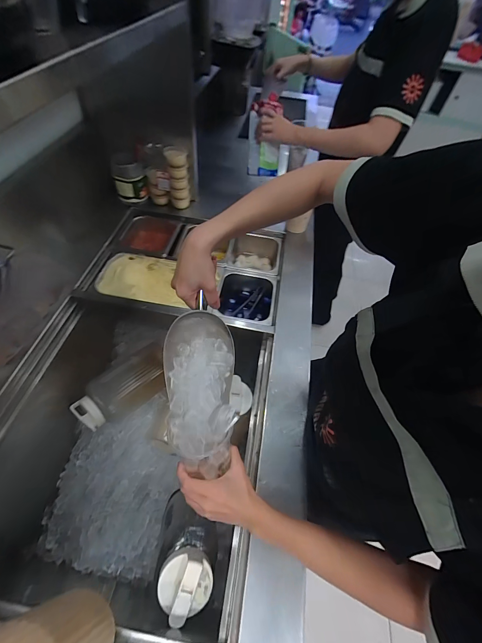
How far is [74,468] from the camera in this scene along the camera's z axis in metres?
0.759

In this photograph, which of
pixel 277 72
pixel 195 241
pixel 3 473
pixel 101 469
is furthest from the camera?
pixel 277 72

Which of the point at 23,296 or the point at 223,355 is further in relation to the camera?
the point at 23,296

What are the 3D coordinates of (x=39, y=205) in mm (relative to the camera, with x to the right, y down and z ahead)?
(-497, -285, 695)

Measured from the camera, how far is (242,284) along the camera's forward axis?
2.697 feet

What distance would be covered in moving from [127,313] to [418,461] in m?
0.667

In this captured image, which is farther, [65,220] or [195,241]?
[65,220]

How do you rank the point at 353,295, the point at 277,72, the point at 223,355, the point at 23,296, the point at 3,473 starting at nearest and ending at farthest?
the point at 223,355
the point at 23,296
the point at 3,473
the point at 277,72
the point at 353,295

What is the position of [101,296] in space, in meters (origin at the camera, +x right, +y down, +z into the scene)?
(-0.344, -0.062, 0.694)

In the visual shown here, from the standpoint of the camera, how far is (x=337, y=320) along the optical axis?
5.227 feet

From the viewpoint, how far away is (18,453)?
2.271 feet

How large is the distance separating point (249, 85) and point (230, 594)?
1992 millimetres

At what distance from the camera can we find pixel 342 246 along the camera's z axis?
138.7cm

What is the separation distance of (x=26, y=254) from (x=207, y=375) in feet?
1.780

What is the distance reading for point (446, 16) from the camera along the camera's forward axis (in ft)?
2.332

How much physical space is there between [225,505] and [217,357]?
0.657ft

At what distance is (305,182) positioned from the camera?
387 millimetres

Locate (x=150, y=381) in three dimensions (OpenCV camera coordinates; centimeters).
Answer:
(-25.0, 16.6, 77.7)

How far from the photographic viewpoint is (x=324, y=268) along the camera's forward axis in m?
1.440

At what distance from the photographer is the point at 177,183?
2.777 feet

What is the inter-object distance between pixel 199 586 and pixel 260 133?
1094 millimetres

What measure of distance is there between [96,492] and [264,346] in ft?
1.947

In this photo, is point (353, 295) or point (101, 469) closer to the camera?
point (101, 469)
